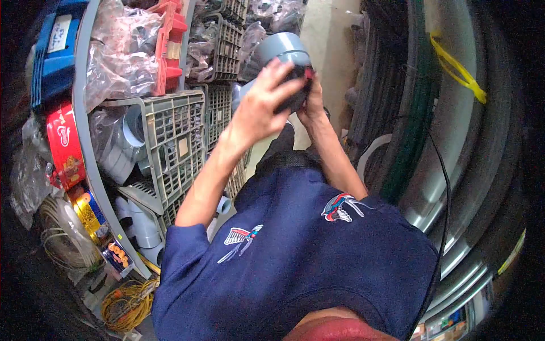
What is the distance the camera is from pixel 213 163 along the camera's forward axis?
319mm

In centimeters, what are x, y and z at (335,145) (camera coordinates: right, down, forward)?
(15.4, -4.3, 37.6)

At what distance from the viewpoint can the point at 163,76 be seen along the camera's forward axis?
17.77 inches

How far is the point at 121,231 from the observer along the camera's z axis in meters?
0.426

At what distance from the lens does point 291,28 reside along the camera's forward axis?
0.942 metres

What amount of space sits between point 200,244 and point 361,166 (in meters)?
0.898

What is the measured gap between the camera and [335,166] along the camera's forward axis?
14.76 inches

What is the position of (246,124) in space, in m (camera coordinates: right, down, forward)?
(-0.037, -0.069, 0.298)

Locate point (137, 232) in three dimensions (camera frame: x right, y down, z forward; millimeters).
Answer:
(-570, 296, 572)

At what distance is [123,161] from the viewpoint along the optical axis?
1.612 ft

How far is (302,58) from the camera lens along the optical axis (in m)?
0.335

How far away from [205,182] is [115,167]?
1.563 feet

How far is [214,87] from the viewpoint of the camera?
79.6 centimetres

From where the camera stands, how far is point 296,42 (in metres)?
0.336

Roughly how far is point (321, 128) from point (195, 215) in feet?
1.085

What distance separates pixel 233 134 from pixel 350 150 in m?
0.841
